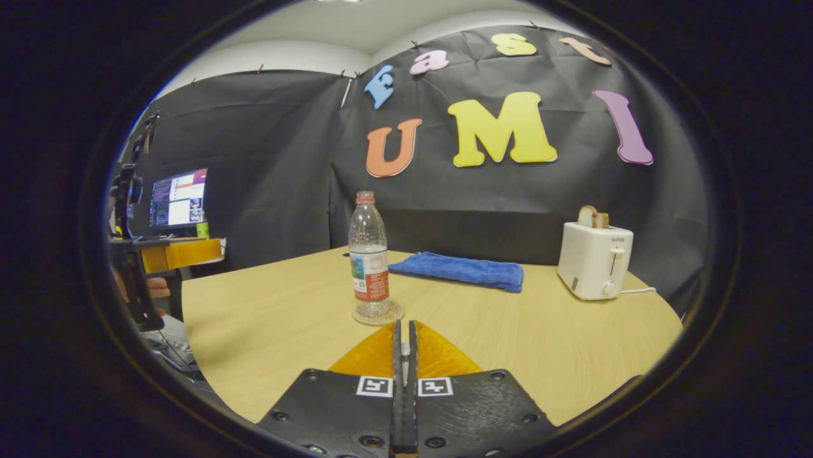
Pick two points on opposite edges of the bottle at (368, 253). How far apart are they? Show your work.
True size ≈ 5.6 cm
Endpoints: (350, 256), (386, 252)
Apparent size = √((386 - 350)² + (256 - 252)²) = 36 px
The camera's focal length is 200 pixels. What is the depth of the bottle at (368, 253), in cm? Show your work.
Depth = focal length × true size / apparent size = 200 × 5.6 / 36 = 31.1 cm
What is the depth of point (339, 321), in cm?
29.7
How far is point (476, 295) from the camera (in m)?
0.395
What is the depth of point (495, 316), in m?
0.298
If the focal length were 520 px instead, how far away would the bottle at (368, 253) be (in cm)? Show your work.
Depth = focal length × true size / apparent size = 520 × 5.6 / 36 = 80.9 cm
